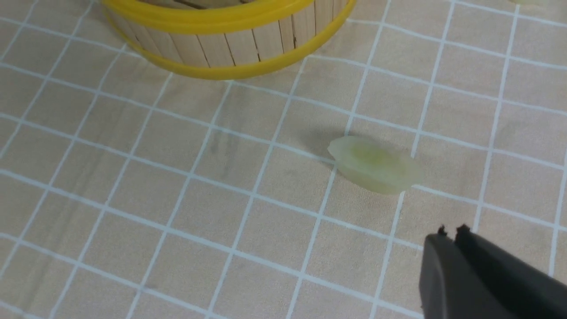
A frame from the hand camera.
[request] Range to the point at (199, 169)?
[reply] 29.6 cm
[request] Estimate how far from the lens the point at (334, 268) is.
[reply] 26.2 cm
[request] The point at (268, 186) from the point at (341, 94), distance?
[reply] 9.1 cm
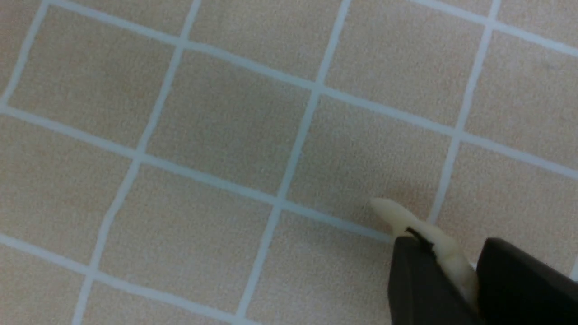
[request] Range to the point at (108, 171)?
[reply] 13.4 cm
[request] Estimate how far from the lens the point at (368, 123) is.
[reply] 13.8 cm
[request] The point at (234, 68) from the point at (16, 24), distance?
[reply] 7.6 cm
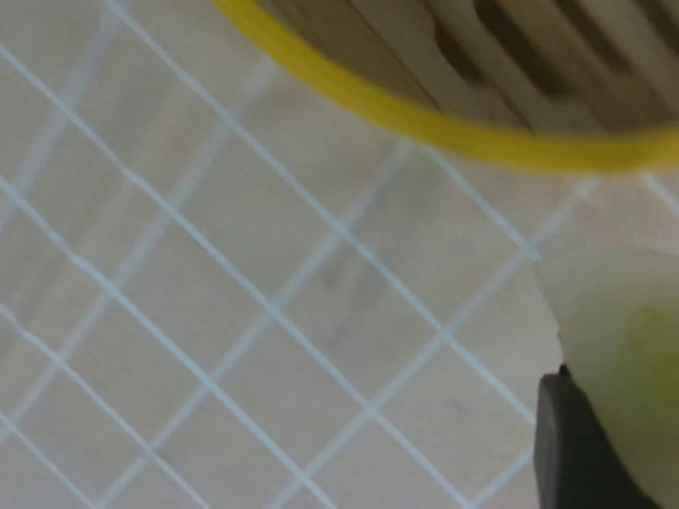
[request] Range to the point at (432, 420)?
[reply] 22.9 cm
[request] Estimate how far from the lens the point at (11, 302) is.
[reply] 27.1 cm
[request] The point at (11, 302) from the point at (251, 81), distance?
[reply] 13.7 cm
